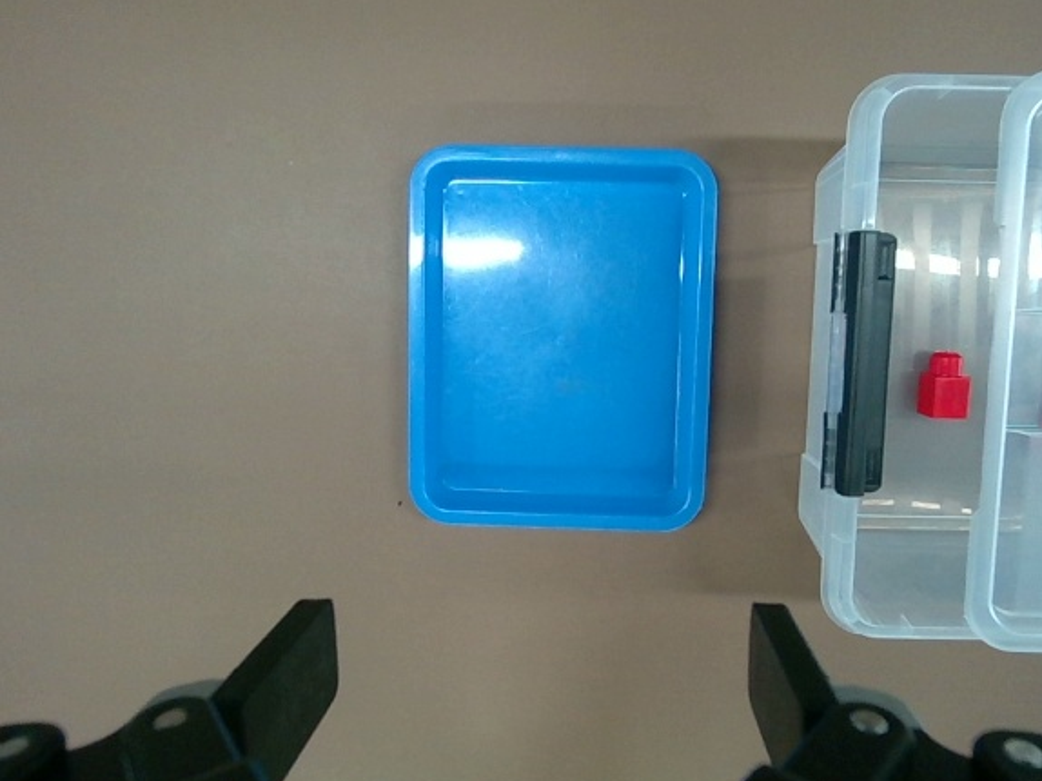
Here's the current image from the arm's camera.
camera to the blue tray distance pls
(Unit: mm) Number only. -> 645
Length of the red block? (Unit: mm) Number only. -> 59
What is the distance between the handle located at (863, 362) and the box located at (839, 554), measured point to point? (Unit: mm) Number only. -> 137
